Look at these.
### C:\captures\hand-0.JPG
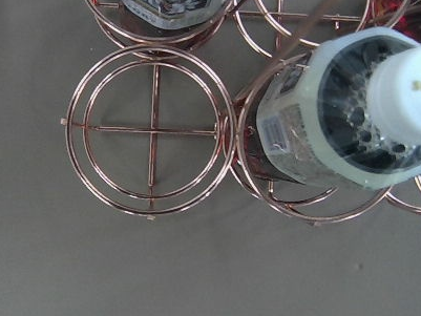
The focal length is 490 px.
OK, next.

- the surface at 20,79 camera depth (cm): 33.7
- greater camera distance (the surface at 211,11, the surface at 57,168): surface at 57,168
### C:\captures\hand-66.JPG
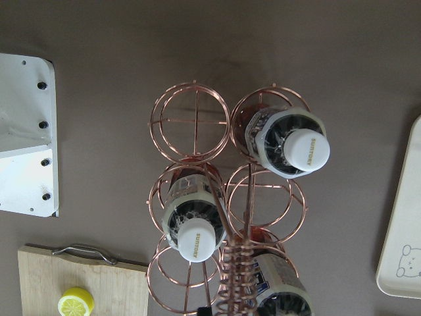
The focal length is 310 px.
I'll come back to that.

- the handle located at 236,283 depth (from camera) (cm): 20.1
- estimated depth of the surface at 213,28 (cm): 42.3
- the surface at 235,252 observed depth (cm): 21.2
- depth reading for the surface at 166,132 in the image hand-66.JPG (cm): 47.2
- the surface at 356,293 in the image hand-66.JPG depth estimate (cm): 51.7
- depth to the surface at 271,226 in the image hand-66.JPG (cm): 49.8
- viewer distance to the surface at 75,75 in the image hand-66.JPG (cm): 46.0
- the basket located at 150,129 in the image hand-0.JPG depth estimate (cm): 34.6
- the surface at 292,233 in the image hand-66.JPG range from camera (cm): 48.8
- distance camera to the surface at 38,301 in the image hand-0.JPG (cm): 34.8
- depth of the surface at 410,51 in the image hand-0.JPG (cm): 17.4
